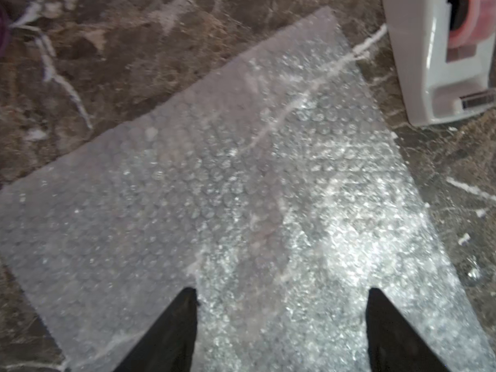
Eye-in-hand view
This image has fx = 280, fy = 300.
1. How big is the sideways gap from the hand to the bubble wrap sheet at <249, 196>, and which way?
left by 24 mm
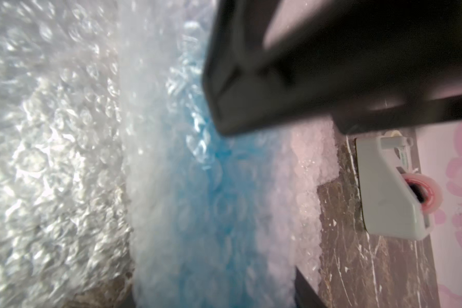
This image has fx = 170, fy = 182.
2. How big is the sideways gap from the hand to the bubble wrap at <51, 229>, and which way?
left by 75 mm
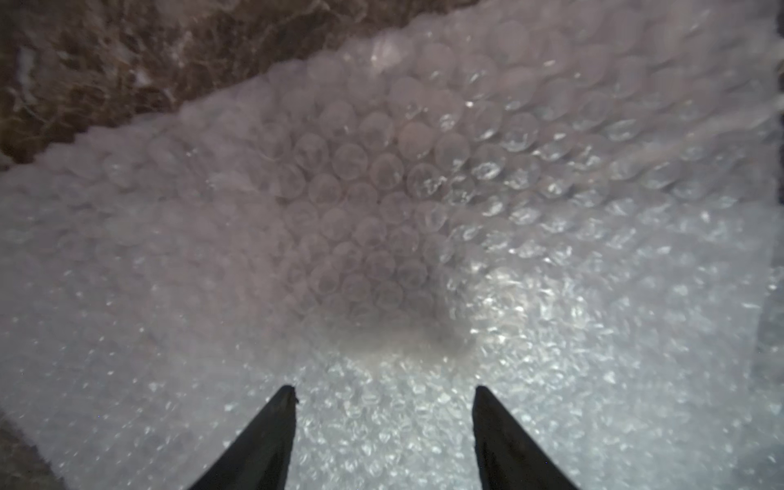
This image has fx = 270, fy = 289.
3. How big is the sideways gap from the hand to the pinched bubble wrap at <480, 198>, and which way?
right by 33 mm
